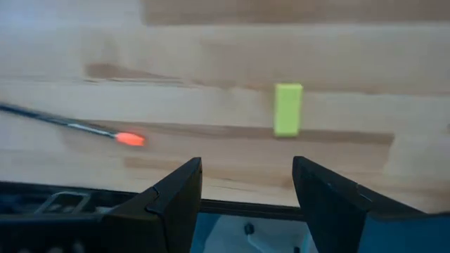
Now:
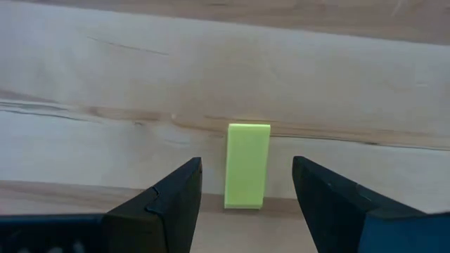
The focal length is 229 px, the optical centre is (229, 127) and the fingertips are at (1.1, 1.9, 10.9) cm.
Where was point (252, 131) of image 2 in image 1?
[290, 90]
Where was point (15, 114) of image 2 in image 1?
[156, 85]
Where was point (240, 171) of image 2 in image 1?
[284, 112]
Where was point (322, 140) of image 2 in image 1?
[338, 93]
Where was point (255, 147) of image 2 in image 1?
[292, 99]
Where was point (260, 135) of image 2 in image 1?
[295, 92]
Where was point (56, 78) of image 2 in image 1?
[177, 64]
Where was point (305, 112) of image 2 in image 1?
[326, 76]
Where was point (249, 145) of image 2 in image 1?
[288, 98]
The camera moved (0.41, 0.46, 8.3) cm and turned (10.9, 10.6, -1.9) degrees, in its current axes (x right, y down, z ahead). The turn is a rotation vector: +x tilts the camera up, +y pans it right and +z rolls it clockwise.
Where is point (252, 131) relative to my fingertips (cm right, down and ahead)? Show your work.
Same point in image 1: (290, 90)
Lens distortion: small
Corrected for the turn = (290, 90) rotated by (-10.9, -10.6, 1.9) degrees = (246, 136)
Disparity in x = 246 - 252 = -6 px, too small to triangulate
Estimated depth ≈ 11.3 cm
Right of the camera = (x - centre x) * depth / focal length = (252 - 229) * 11.3 / 229 = 1.1 cm
Down from the camera = (y - centre y) * depth / focal length = (131 - 127) * 11.3 / 229 = 0.2 cm
From the fingertips = (right, down, depth) - fingertips = (1.1, 0.2, 11.3) - (1.1, 1.9, 10.9) = (0.0, -1.7, 0.4) cm
Between the fingers? maybe
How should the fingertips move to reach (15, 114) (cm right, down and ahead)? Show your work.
Same point in image 1: (156, 85)
Lens distortion: small
Corrected for the turn = (156, 85) rotated by (-10.9, -10.6, 1.9) degrees = (108, 124)
Disparity in x = 108 - 15 = 93 px
Pixels from centre = 108 - 229 = -121 px
Depth = (focal length * move right - pixels from centre * move ahead) / disparity = (229 * 0.41 - (-121) * 8.3) / 93 = (93.89 - (-1004.3)) / 93 = 1098.19 / 93 = 11.8 cm
Right of the camera ≈ -11.2 cm
Down from the camera ≈ -0.7 cm
From the fingertips = (right, down, depth) - fingertips = (-11.2, -0.7, 11.8) - (1.1, 1.9, 10.9) = (-12.3, -2.6, 0.9) cm
Between the fingers? no
